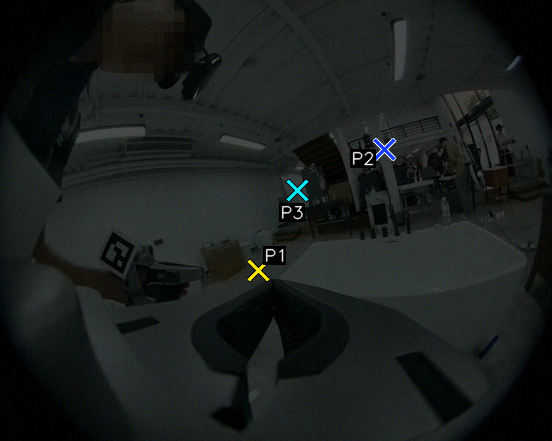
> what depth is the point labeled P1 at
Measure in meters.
2.36 meters
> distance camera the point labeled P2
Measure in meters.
2.18 meters
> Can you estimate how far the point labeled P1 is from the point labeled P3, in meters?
4.69 meters
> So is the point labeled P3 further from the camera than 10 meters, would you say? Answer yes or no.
No
